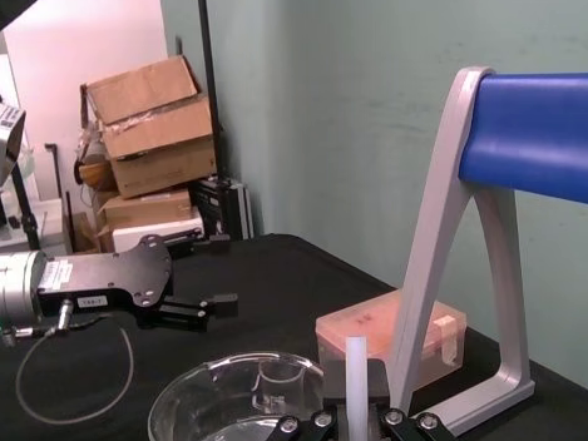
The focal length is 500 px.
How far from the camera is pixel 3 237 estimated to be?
3.991 feet

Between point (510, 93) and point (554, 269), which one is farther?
point (554, 269)

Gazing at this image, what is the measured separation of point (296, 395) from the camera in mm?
296

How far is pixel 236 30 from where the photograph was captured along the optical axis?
1.668m

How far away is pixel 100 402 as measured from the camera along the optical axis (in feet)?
1.510

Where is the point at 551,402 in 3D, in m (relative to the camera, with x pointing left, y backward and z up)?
(-0.215, -0.405, -0.153)

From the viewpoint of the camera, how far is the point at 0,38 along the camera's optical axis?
7.533ft

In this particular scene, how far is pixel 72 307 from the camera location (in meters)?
0.390

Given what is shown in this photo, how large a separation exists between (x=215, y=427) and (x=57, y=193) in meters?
2.545

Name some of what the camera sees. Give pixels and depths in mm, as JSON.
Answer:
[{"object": "stirring rod", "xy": [356, 385], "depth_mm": 156}]

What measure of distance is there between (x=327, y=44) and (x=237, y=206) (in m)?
0.753

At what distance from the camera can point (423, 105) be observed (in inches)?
36.09

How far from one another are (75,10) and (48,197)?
3.038 ft

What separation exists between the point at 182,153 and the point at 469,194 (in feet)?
5.473

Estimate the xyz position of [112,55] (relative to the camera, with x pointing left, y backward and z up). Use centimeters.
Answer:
(91.1, -249.5, 83.1)

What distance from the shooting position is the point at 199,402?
288 millimetres

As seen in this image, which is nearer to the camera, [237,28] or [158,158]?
[237,28]

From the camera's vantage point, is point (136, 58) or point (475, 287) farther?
point (136, 58)
